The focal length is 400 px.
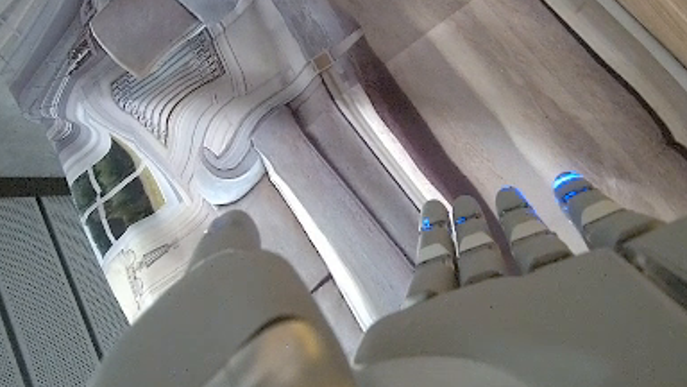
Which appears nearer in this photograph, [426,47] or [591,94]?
[591,94]

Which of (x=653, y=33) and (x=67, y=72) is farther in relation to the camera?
(x=67, y=72)

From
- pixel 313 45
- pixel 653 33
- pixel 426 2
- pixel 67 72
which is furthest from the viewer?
pixel 67 72

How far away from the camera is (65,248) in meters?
1.47

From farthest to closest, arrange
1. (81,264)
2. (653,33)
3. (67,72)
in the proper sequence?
(81,264)
(67,72)
(653,33)

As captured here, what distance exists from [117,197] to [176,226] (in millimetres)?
151

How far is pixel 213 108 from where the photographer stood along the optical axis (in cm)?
54.5

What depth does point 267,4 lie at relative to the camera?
56.8 cm

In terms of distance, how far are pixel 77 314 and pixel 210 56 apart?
1.17 metres

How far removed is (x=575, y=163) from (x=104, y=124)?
73.1 cm

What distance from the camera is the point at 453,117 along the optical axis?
0.40m

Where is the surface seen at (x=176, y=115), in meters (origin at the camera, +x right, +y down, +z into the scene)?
(-0.233, -0.102, 0.580)

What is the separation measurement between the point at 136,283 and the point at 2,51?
24.16 inches

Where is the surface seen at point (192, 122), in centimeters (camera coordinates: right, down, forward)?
(-20.7, -9.1, 56.8)

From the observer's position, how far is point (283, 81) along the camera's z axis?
511mm

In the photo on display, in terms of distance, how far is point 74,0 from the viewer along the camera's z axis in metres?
0.80

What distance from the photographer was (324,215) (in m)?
0.50

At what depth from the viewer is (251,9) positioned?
1.901ft

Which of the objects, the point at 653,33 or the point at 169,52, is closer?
the point at 653,33

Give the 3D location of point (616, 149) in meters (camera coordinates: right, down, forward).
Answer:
(0.239, -0.035, 0.326)

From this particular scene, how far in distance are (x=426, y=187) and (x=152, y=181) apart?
55.5 cm

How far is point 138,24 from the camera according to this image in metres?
0.67

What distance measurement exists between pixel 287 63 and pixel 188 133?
0.580ft
